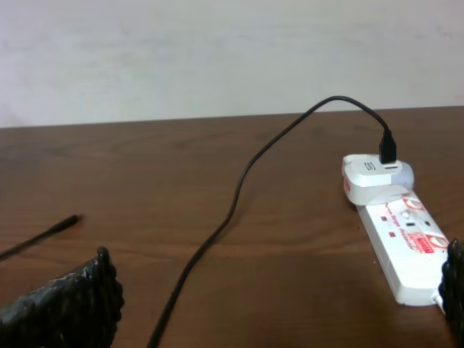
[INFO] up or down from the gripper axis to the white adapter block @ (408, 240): down
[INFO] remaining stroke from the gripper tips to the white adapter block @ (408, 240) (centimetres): 17
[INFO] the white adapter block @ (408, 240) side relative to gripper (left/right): right
